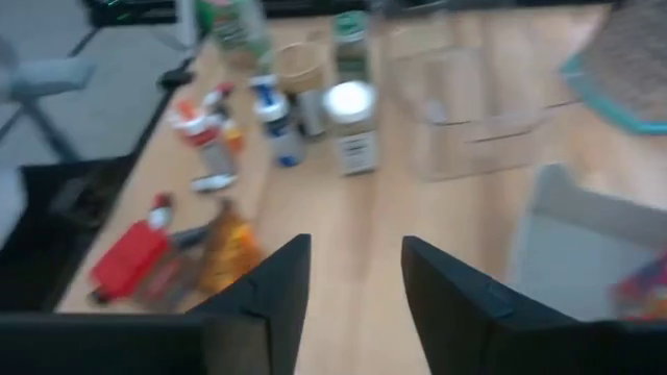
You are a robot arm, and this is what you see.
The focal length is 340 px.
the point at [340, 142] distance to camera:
35.7 centimeters
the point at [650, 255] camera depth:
31.6 centimeters
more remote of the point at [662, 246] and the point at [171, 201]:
the point at [171, 201]
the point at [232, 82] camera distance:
54.1 centimeters
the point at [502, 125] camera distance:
42.2 centimeters
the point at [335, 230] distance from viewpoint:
37.7 centimeters
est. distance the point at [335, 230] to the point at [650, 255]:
30.4 centimeters
